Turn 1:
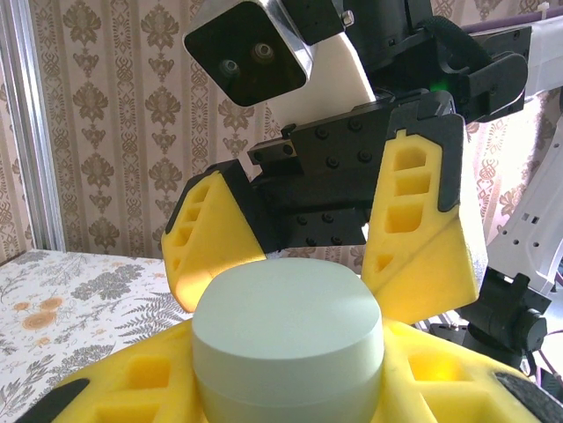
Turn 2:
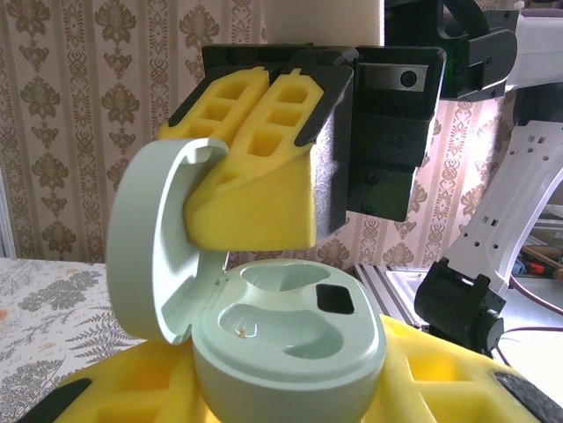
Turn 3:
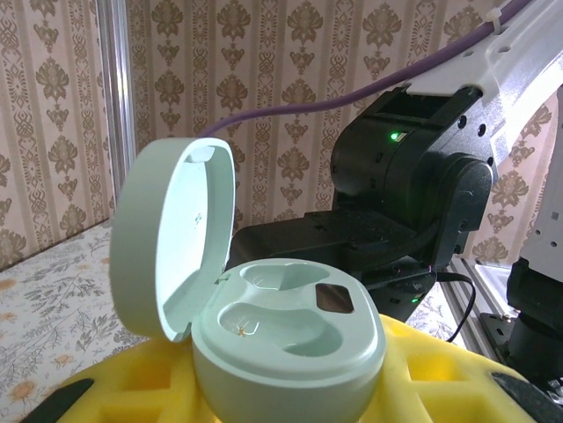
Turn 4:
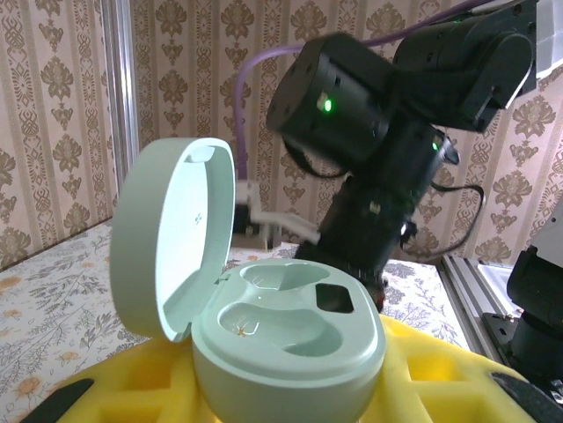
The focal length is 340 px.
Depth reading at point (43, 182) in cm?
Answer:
61.1
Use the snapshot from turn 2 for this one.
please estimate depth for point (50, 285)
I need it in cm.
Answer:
56.4
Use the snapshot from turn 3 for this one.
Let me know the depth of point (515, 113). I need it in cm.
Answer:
19.9
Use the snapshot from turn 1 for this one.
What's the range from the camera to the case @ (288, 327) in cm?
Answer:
6.1
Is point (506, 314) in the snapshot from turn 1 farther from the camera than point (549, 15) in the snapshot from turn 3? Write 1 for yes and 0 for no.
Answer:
1
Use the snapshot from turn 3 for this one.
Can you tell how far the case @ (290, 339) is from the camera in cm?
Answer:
6.7
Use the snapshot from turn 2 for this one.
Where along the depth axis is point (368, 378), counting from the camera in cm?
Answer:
5.8
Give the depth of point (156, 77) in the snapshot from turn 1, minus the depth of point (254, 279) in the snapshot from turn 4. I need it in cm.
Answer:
53.3
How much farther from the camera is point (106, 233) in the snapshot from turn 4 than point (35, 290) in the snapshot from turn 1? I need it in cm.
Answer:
14.6
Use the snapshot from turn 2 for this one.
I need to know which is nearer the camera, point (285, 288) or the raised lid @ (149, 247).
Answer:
raised lid @ (149, 247)
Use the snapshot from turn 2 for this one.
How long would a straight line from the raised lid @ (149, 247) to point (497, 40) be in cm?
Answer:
24.1
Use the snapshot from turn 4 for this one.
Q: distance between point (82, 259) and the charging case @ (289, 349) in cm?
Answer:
63.4
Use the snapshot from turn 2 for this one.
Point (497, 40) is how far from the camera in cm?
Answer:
20.8
